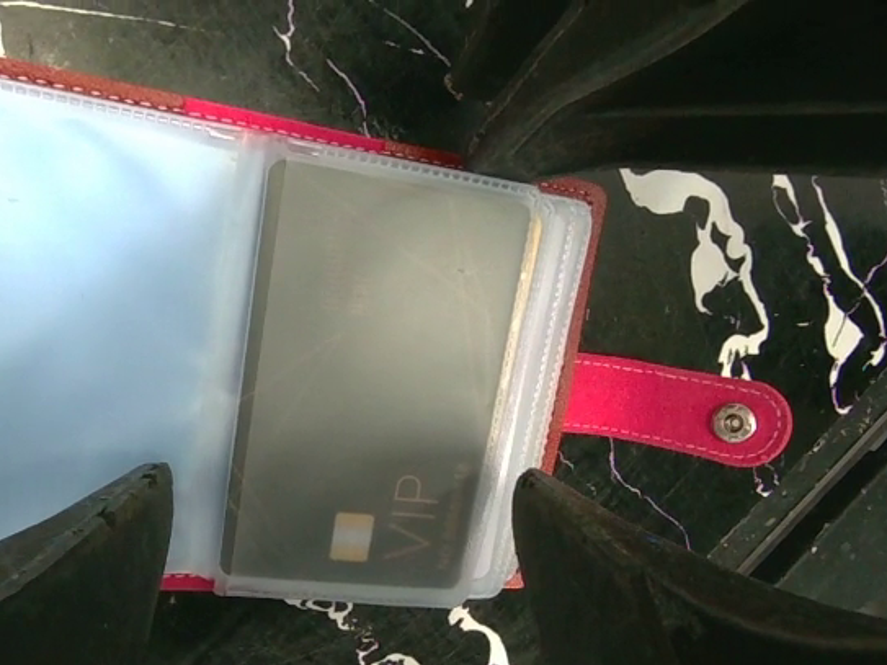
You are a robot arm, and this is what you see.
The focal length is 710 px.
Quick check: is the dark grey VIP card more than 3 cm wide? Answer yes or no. yes
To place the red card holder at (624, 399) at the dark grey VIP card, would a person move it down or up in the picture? up
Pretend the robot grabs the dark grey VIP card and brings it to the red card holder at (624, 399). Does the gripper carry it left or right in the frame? right
